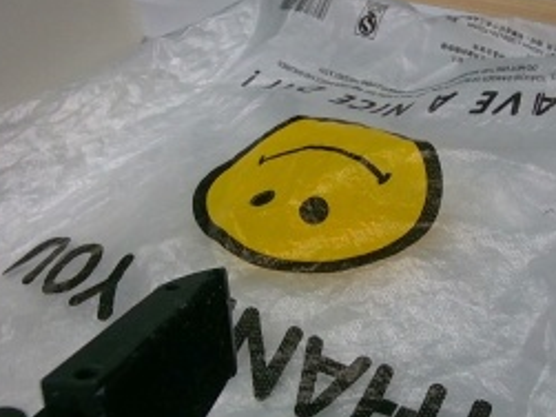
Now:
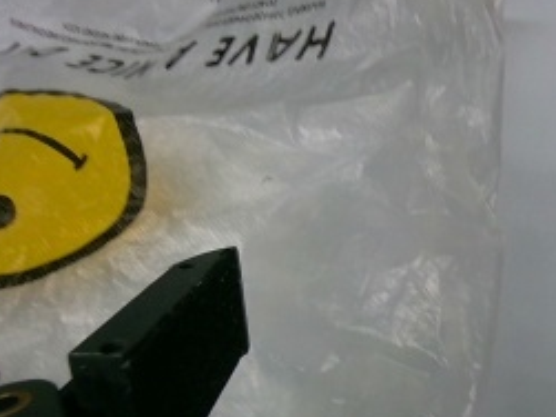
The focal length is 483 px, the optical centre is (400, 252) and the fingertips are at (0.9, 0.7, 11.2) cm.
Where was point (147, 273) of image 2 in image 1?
[440, 277]
